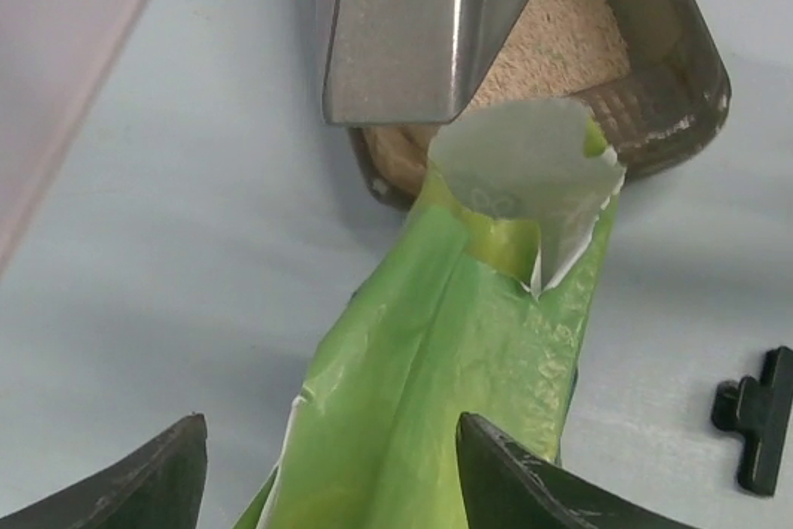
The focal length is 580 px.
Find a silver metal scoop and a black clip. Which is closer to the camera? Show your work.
Silver metal scoop: pixel (410, 49), depth ~ 15.1 cm
Black clip: pixel (752, 407), depth ~ 37.3 cm
Comparison: 15.1 < 37.3
Closer: silver metal scoop
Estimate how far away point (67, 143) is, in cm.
52.8
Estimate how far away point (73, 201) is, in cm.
50.9
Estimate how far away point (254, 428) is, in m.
0.43
